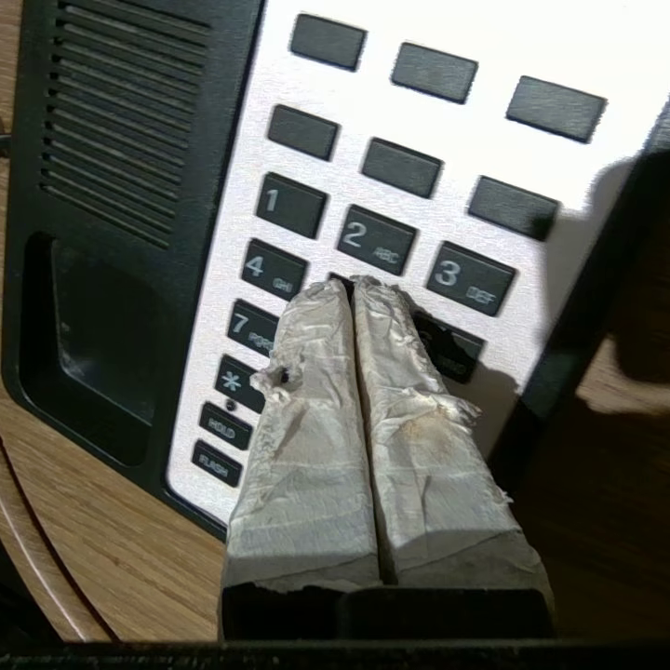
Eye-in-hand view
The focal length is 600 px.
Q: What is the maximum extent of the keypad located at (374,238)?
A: 1.4 centimeters.
